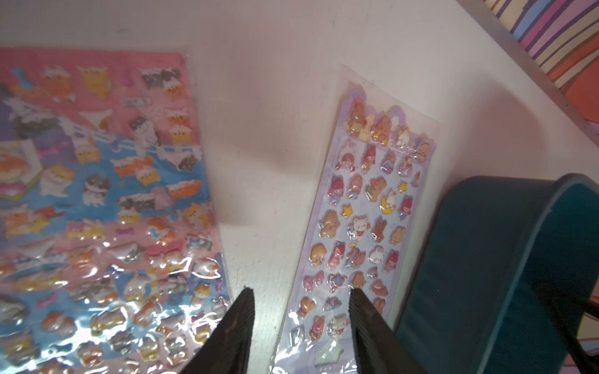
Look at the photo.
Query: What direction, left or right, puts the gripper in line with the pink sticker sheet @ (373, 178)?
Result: right
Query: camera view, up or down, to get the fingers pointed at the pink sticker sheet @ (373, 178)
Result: up
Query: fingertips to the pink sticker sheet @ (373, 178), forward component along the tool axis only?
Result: approximately 7.5cm
